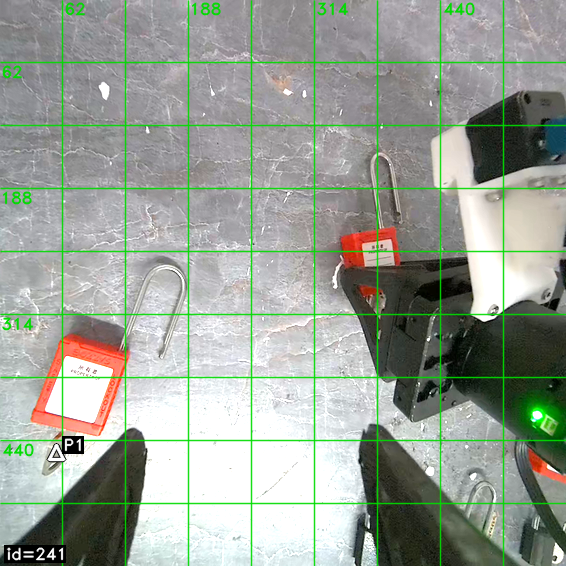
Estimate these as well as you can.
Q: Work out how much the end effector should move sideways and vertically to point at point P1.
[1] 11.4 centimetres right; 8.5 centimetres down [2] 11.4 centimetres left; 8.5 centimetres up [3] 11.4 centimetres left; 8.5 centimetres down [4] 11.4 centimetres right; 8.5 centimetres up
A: 3
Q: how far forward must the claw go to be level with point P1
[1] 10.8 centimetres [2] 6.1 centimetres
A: 2
